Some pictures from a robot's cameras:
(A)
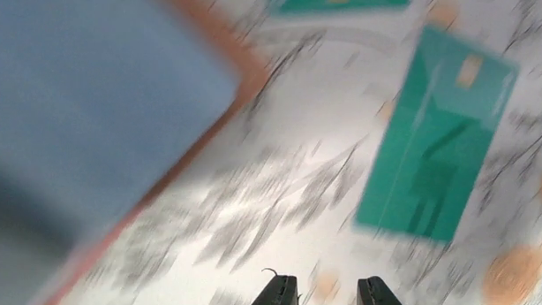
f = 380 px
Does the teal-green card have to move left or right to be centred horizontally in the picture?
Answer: left
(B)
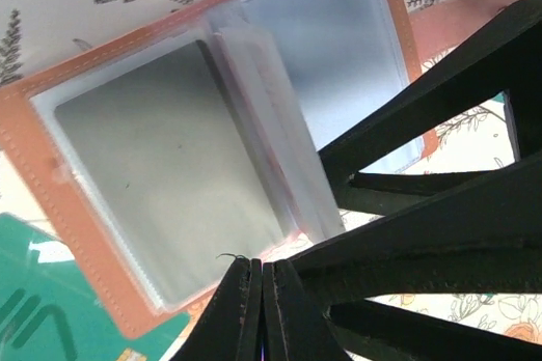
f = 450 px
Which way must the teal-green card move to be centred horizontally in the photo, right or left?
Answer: right
